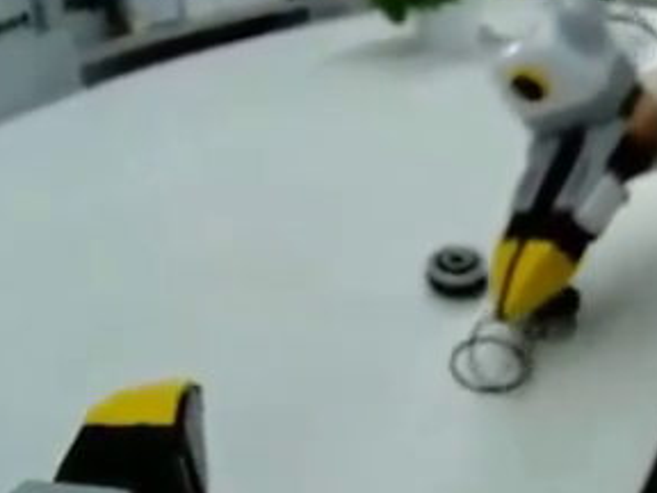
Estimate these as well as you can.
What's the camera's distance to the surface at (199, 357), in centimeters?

30.8 cm

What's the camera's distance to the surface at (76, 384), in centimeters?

29.3 cm

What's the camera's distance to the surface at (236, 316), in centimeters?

33.8 cm

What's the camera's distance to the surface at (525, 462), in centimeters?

21.2 cm

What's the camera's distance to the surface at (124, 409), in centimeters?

9.8 cm

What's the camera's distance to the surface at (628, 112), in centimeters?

23.3 cm

